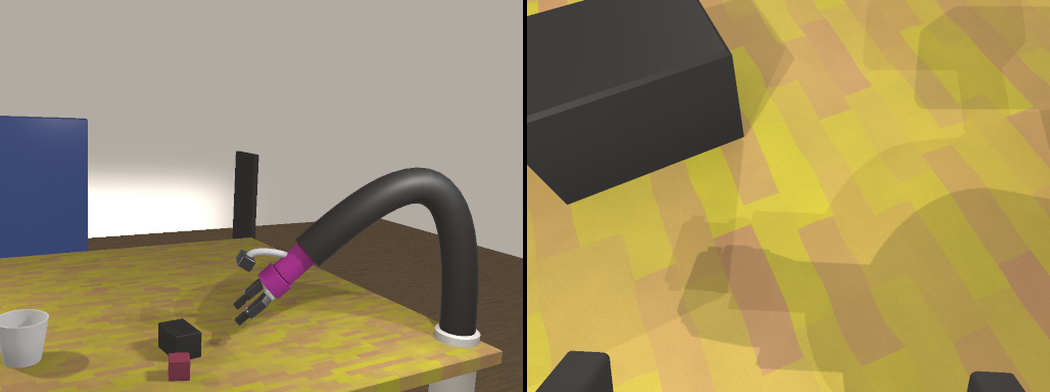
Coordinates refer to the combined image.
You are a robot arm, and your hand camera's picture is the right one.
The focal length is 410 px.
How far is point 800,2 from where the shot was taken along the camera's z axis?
227 mm

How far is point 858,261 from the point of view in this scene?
153 millimetres

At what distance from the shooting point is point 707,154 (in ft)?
0.579

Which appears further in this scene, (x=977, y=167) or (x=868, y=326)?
(x=977, y=167)

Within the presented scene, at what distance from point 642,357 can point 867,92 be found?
146 millimetres

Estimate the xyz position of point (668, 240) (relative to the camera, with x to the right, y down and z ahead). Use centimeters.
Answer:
(-4.6, 1.7, 15.7)

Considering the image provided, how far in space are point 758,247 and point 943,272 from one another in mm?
70

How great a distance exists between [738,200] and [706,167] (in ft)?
0.071

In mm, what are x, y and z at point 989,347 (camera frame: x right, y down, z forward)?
(68, 51, 139)

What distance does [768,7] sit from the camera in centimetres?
22.5

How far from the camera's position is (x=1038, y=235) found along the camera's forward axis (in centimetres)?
15.9

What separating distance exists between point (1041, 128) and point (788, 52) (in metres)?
0.124

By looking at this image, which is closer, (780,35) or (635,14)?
(635,14)

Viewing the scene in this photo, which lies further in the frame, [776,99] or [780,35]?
[780,35]

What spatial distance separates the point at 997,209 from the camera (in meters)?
0.164

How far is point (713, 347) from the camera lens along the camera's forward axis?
5.44 inches

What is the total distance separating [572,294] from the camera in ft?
0.481
